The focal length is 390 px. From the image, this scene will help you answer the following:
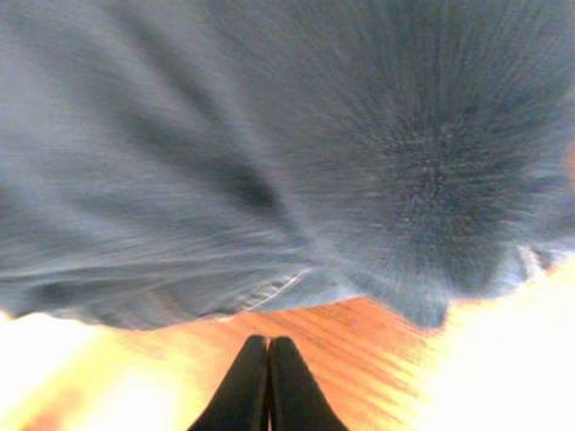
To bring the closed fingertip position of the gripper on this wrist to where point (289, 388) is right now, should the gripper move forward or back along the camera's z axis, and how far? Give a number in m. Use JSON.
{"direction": "back", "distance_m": 0.029}

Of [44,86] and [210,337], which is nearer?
[44,86]

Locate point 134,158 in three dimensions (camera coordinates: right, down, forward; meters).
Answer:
(-0.078, -0.029, 0.195)

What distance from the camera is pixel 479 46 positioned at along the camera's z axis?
0.478ft

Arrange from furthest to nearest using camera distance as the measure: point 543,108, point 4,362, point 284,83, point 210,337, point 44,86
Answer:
point 4,362 > point 210,337 > point 44,86 > point 284,83 > point 543,108

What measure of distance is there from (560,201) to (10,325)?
38.8cm

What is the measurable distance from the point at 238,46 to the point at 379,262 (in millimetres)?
116

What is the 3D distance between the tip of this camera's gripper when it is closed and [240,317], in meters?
0.131

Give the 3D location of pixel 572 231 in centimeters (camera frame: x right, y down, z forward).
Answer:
(10.8, 0.6, 15.2)

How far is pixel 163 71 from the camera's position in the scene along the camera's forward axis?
0.181 metres

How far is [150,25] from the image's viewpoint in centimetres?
17.5

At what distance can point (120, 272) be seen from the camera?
8.29 inches

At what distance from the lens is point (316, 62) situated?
16.7cm

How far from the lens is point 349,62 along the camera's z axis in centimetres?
16.3

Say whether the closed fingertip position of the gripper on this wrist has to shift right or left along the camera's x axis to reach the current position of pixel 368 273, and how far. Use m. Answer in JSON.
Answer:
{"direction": "right", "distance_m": 0.042}

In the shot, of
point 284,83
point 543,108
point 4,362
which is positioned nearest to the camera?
point 543,108

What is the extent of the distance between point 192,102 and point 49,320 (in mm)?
224

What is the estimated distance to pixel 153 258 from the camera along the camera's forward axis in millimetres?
203

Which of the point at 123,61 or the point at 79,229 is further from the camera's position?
the point at 79,229

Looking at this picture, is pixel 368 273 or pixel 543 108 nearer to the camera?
pixel 543 108

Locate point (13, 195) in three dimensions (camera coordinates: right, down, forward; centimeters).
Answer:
(-15.3, -1.1, 20.9)

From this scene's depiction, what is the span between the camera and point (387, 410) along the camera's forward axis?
0.665ft

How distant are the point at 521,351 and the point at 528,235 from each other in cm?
5.3

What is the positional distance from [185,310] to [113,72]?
134mm

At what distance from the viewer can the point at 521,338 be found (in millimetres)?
170

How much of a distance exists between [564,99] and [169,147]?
0.166 metres

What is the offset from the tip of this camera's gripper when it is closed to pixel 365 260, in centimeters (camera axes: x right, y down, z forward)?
(4.1, -1.4, 8.6)
